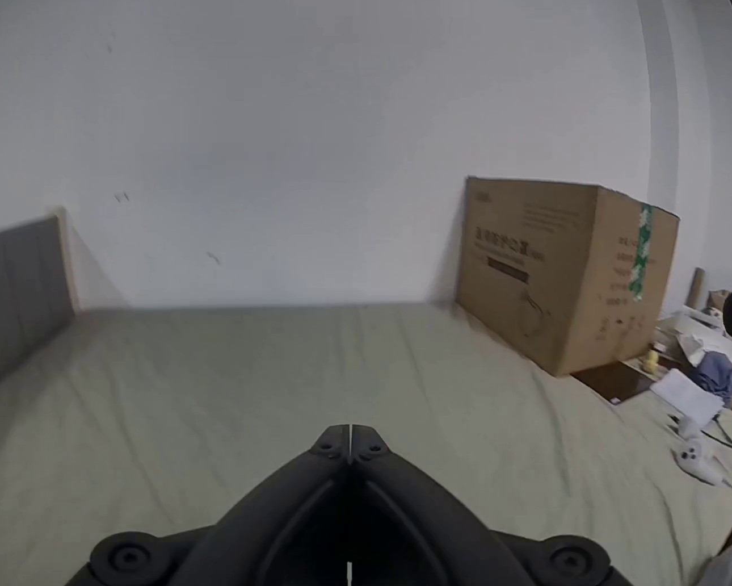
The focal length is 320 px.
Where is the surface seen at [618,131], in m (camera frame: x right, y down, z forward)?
(1.386, -0.868, 1.260)

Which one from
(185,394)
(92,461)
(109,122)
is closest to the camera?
(92,461)

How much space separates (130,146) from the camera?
2.665 feet

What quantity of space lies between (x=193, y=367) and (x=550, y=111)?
1643mm

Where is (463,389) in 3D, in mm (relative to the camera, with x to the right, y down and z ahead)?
(221, 217, 690)

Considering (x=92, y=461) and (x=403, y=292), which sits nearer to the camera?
(x=92, y=461)

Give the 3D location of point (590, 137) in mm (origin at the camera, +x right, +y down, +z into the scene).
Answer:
(1126, -766, 1233)

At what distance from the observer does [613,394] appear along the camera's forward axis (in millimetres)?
650

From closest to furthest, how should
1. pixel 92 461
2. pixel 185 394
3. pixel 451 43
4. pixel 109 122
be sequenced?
pixel 92 461
pixel 185 394
pixel 109 122
pixel 451 43

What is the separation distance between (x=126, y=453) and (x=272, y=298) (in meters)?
0.77

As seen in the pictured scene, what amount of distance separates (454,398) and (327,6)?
126.0 cm

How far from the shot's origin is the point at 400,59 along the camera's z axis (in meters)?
0.95

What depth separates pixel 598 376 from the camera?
2.416 feet

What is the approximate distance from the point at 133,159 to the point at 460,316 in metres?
1.26

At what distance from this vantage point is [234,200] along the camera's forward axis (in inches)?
38.40

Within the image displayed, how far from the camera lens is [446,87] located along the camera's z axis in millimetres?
1018

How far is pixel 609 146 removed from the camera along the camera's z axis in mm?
1276

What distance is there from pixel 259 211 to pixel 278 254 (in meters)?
0.16

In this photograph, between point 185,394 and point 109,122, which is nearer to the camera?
point 185,394

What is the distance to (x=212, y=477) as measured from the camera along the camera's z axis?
39.9cm

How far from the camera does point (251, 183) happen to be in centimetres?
97.4

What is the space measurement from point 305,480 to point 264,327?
89.5 centimetres
